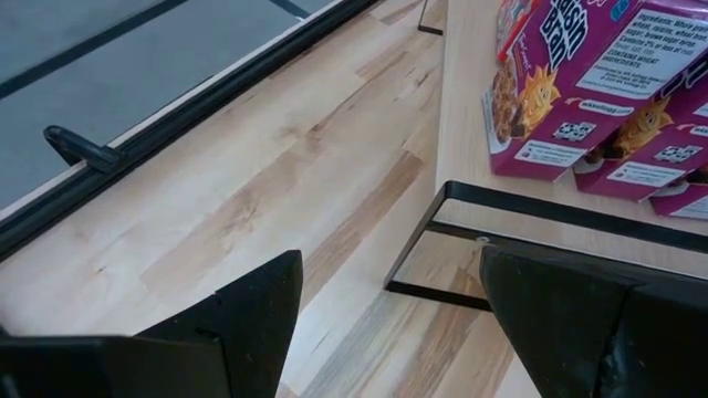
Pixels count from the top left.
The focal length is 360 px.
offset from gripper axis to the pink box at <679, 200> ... right 19.5cm and down 2.1cm
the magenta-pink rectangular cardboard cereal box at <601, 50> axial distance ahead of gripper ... 6.9cm
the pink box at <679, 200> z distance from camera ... 22.5cm
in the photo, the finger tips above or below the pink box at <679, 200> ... below
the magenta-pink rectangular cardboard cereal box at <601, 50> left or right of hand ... right
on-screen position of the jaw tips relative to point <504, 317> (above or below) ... above
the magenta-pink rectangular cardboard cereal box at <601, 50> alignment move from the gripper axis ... right 9.4cm and up 6.5cm
